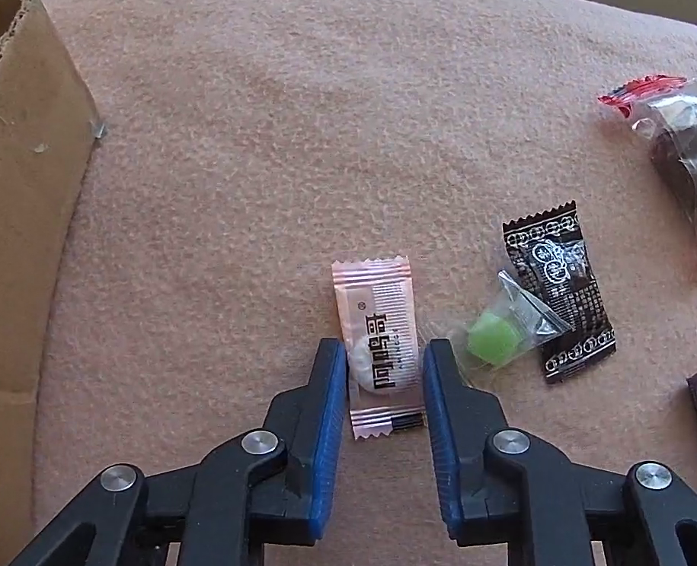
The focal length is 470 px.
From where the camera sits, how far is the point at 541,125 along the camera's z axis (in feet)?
0.500

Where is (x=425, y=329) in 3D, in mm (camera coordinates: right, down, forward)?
(22, 13, 131)

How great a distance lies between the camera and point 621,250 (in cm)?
14.2

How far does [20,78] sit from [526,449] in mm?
138

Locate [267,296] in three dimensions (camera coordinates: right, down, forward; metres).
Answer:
(-0.023, 0.004, 0.131)

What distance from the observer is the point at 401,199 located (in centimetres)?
14.1

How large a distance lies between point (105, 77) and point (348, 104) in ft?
0.310

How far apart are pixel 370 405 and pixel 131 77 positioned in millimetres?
140

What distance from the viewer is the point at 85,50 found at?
0.490ft

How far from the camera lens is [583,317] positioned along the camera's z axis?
0.126 meters

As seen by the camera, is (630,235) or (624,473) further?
(630,235)

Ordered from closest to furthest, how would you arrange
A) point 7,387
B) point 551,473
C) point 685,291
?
point 551,473 < point 7,387 < point 685,291

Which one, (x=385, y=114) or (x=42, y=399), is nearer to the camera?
(x=42, y=399)

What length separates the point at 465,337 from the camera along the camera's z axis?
5.16 inches

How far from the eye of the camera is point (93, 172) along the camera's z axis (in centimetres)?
13.7

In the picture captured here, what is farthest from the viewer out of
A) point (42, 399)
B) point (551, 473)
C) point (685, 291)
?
point (685, 291)

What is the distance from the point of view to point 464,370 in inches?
5.01

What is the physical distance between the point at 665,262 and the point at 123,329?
0.181 metres

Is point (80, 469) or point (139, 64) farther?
point (139, 64)

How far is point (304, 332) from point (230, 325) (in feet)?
0.068

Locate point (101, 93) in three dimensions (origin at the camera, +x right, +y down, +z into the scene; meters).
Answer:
(-0.093, -0.067, 0.146)

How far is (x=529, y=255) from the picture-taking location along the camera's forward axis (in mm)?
130
